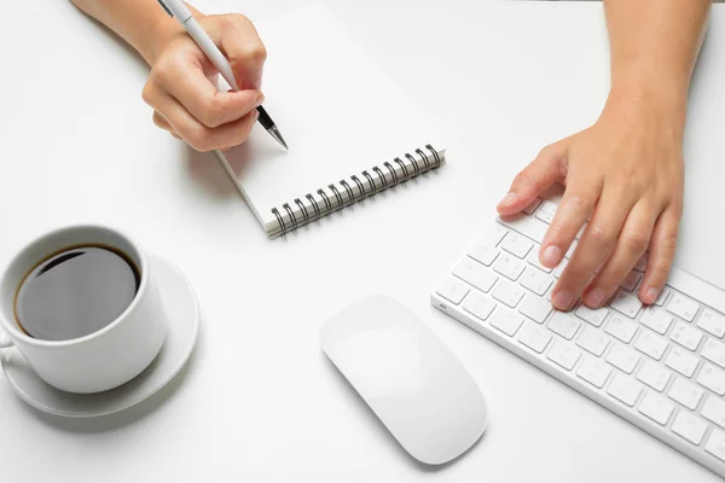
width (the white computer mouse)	5.5 centimeters
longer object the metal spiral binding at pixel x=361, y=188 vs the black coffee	the metal spiral binding
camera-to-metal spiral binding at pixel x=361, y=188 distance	65.4 centimeters
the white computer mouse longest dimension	10.5 centimeters
